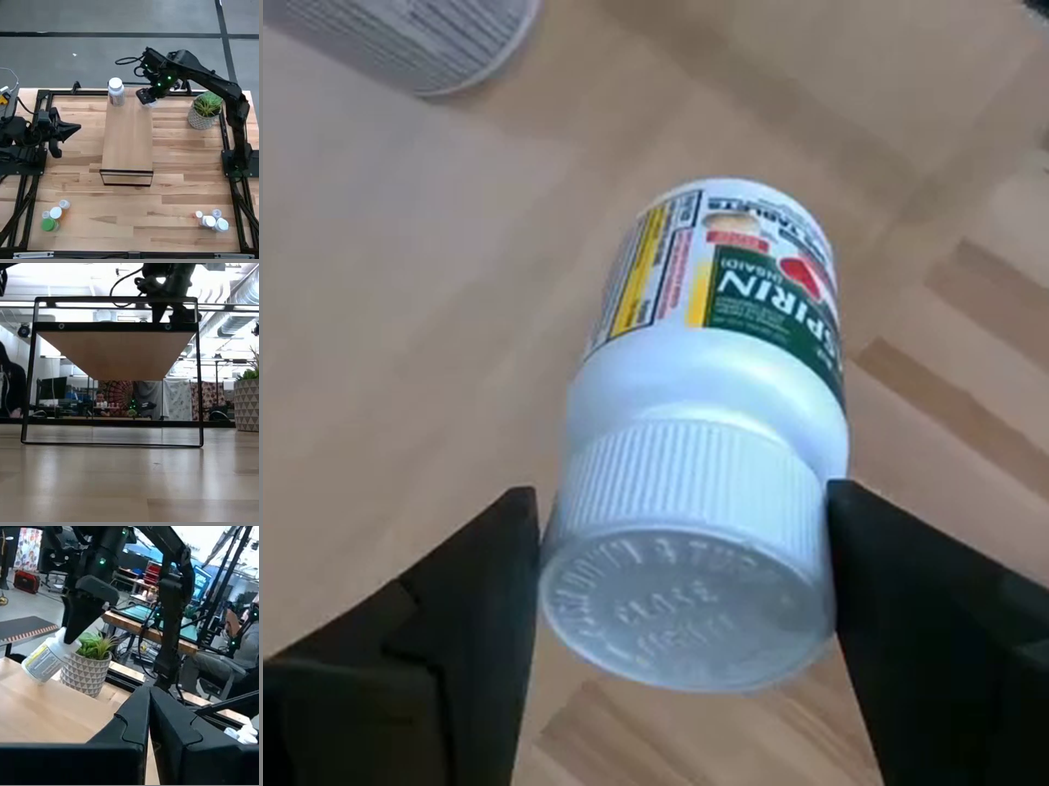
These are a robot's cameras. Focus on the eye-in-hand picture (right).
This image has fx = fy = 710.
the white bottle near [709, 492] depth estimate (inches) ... 3.6
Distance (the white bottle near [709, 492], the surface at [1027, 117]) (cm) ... 13.5
